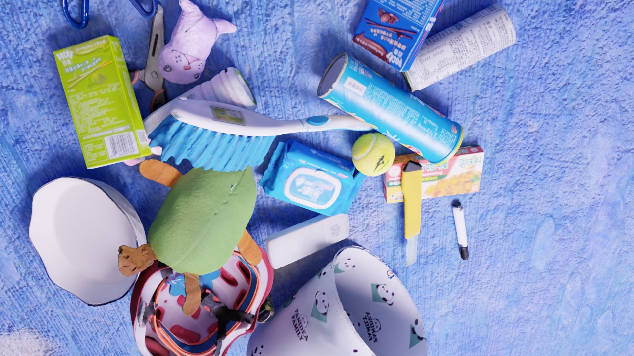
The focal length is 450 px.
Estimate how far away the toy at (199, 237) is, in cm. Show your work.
Edge pixels: (191, 169), (191, 316)
Physical span parallel to the image plane ≈ 20.8 cm
Span in the image = 316 - 169 = 147 px
Depth = focal length · physical span / span in the image = 450 · 20.8 / 147 = 63.7 cm
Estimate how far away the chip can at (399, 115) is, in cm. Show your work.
Edge pixels: (325, 70), (456, 152)
Physical span parallel to the image plane ≈ 21.9 cm
Span in the image = √((456 - 325)² + (152 - 70)²) = 155 px
Depth = focal length · physical span / span in the image = 450 · 21.9 / 155 = 63.6 cm
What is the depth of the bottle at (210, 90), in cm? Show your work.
Edge pixels: (124, 162), (255, 101)
Physical span parallel to the image plane ≈ 19.7 cm
Span in the image = √((255 - 124)² + (162 - 101)²) = 145 px
Depth = focal length · physical span / span in the image = 450 · 19.7 / 145 = 61.1 cm
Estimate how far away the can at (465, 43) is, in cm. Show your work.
Edge pixels: (402, 74), (511, 20)
Physical span parallel to the image plane ≈ 16.2 cm
Span in the image = √((511 - 402)² + (74 - 20)²) = 122 px
Depth = focal length · physical span / span in the image = 450 · 16.2 / 122 = 59.8 cm
